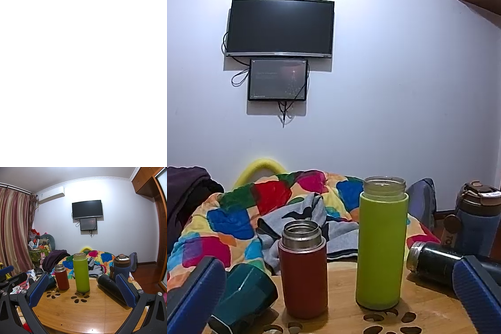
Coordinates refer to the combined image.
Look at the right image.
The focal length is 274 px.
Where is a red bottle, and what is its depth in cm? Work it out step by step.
Pixel: (304, 269)
Edges: (280, 270), (327, 269)
Span in the image = √((327 − 280)² + (270 − 269)²) = 47 px
True span ≈ 5.9 cm
Depth = focal length × true span / span in the image = 274 × 5.9 / 47 = 34.4 cm
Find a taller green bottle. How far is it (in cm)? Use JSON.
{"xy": [381, 243], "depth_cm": 33.4}
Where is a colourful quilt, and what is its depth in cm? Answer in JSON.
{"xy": [250, 213], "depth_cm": 90.3}
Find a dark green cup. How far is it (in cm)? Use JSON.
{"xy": [244, 304], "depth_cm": 28.9}
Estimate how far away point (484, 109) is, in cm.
227.7
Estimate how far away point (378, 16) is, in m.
1.85
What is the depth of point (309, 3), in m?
1.67
